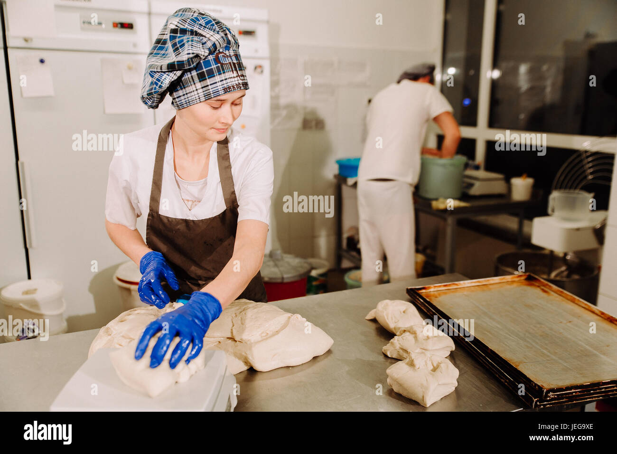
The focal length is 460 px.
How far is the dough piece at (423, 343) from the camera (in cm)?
134.9
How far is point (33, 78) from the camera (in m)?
2.510
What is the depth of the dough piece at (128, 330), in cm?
131.5
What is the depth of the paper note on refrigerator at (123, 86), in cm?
263.7
